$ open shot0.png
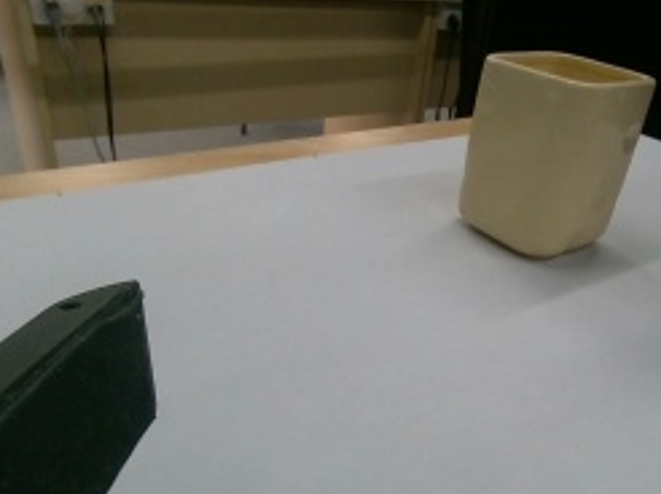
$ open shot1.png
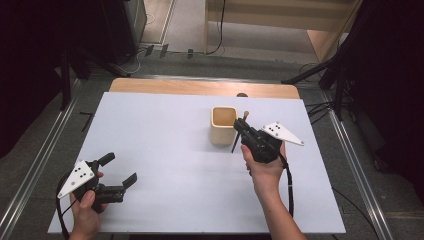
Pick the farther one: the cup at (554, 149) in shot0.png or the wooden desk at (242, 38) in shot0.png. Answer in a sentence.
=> My answer is the wooden desk.
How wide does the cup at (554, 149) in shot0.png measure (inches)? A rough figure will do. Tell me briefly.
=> Close to 4 in.
